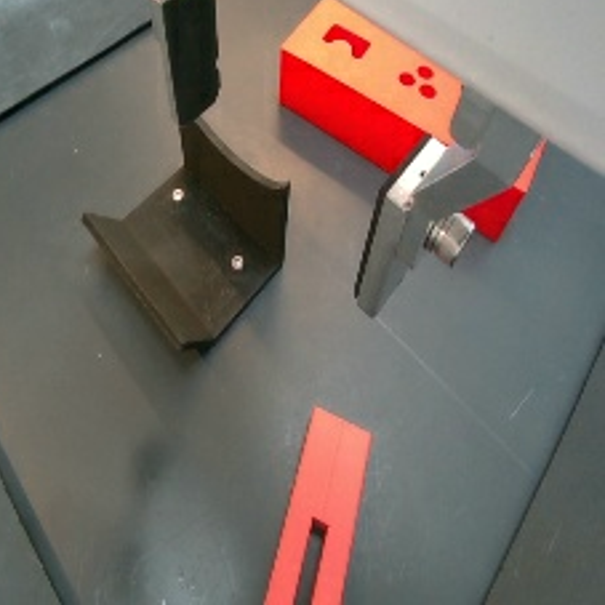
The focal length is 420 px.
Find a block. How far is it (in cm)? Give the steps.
Position in the image: (329, 486)
Edges: (291, 506), (356, 522)
Span in pixels = sqrt((356 - 291)^2 + (522 - 506)^2) = 67 px
True span ≈ 3.9 cm
Distance from the camera = focal length * true span / span in pixels = 420 * 3.9 / 67 = 24.4 cm
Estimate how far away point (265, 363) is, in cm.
30.8
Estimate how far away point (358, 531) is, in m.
0.260
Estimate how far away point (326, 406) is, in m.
0.295
